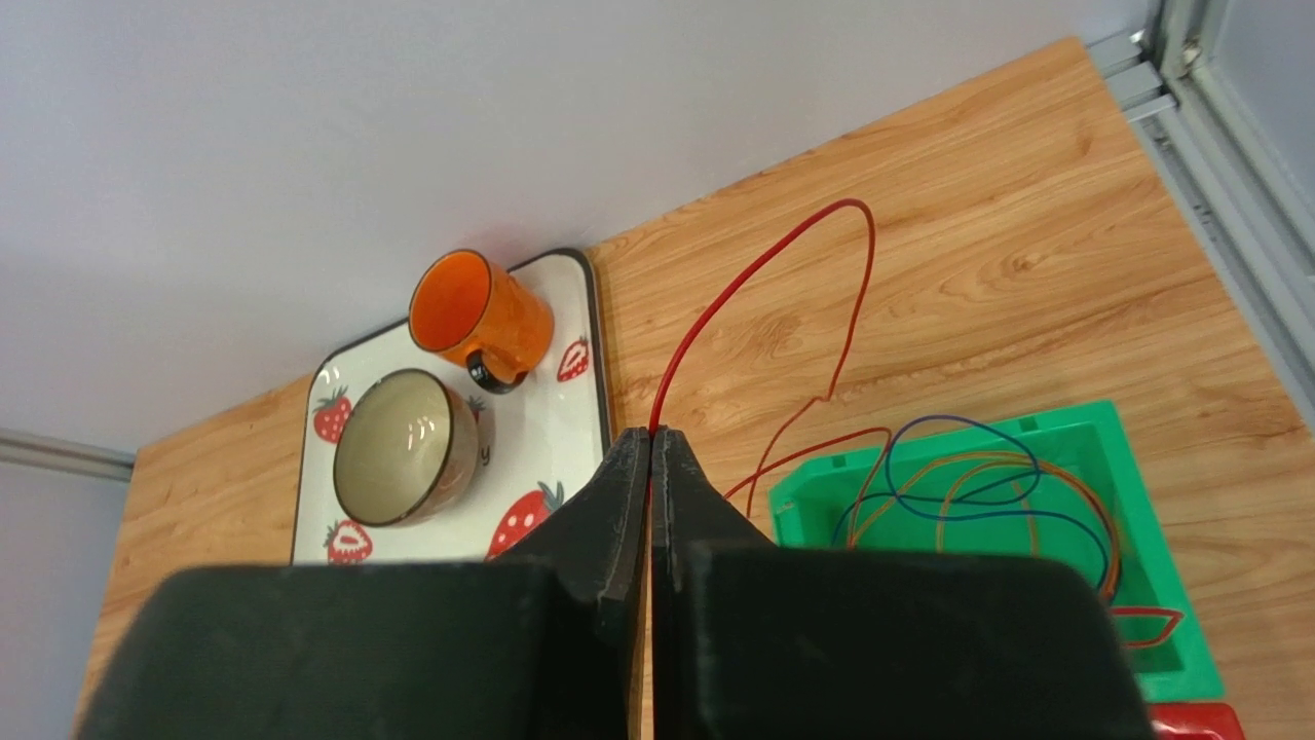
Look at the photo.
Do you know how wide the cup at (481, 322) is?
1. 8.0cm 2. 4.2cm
1
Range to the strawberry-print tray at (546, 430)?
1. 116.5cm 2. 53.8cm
2
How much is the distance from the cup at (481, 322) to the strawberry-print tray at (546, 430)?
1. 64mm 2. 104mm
2
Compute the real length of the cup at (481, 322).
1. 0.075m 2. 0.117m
2
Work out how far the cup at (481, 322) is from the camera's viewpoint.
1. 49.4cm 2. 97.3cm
1
